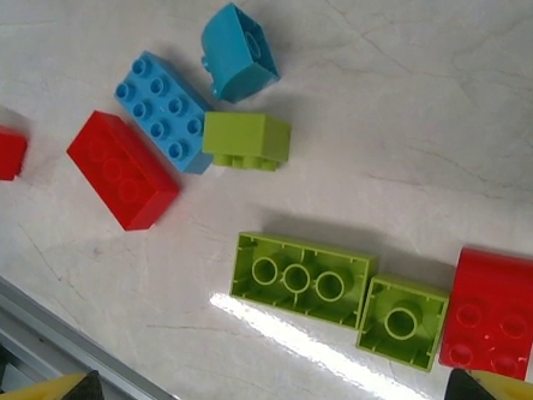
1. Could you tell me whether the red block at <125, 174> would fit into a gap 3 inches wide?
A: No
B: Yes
B
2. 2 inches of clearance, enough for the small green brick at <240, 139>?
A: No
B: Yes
B
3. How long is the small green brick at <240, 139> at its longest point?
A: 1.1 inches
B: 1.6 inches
B
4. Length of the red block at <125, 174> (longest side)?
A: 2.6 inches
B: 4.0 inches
A
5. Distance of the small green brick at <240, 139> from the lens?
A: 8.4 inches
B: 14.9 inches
A
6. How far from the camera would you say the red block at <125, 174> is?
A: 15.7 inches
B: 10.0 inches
B
